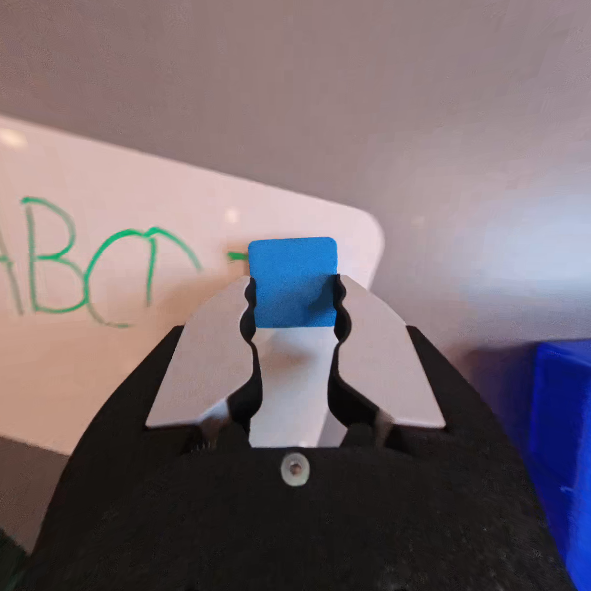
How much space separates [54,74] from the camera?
148 millimetres

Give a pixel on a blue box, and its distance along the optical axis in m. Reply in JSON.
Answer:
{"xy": [563, 448], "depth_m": 0.123}

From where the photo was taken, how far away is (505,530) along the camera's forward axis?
0.146 ft

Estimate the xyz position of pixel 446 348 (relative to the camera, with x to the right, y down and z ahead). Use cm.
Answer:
(9.8, 3.4, 16.0)

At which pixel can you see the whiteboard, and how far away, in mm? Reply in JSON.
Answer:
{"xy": [128, 179], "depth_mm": 156}

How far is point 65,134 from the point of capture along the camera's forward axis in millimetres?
154

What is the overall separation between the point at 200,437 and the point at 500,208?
18.4 centimetres

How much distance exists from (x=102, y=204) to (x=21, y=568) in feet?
1.354

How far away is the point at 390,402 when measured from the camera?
2.60 inches

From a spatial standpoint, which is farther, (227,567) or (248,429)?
(248,429)

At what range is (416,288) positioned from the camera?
155 millimetres

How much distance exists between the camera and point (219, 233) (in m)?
0.158

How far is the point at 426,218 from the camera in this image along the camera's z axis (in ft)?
0.482

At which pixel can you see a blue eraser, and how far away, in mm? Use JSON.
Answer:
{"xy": [292, 271], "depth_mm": 136}

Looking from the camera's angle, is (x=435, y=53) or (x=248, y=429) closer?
(x=435, y=53)

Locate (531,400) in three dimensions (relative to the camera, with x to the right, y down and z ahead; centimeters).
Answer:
(15.2, 6.8, 16.0)

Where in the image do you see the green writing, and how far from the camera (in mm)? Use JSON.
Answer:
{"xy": [88, 275], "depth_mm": 170}

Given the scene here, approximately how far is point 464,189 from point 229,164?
5.46 inches

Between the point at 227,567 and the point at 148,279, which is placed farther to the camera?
the point at 148,279

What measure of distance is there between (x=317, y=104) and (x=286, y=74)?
0.023 metres

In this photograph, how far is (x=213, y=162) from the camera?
15.1 centimetres
